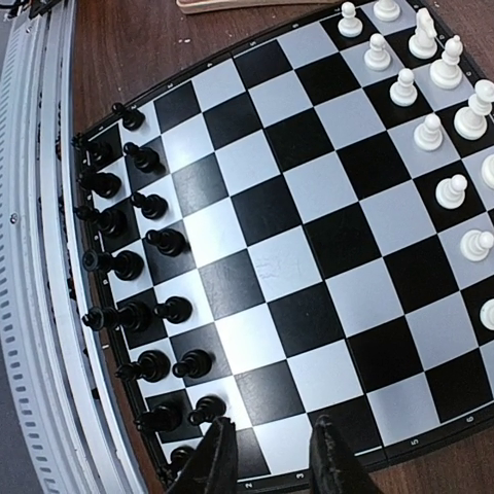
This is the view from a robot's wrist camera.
Prompt: Left or right of the gripper: the board at <344, 237>?
1: left
2: right
Response: 2: right

Prompt: In the camera on the hand, the board at <344, 237> is how much up or down from the gripper center line? Round it.
Response: Up: 2 centimeters.

Prompt: What lateral correction lines the TCP up with the metal rail at <25, 257>?
1: right: 21 centimeters
2: left: 21 centimeters
Response: 2: left: 21 centimeters

Prompt: Question for the scene: gripper goes 7 centimeters ahead in its facing direction — is the metal rail at <25, 257> still beyond it?
1: Yes
2: No
Response: 1: Yes

Prompt: If the end effector travels 7 centimeters straight along where it's pointed, does it stop short of the board at <344, 237>?
1: Yes
2: No
Response: 1: Yes

